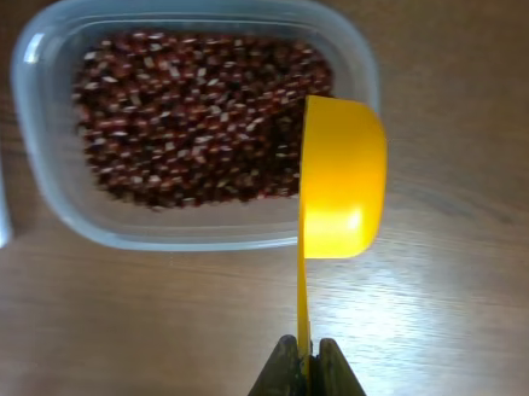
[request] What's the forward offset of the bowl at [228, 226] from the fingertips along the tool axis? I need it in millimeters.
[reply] 118mm
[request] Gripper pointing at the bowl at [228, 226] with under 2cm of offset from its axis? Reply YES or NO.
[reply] NO
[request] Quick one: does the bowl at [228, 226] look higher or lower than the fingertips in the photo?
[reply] higher
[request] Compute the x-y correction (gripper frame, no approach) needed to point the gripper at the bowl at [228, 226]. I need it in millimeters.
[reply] left by 46mm; down by 24mm
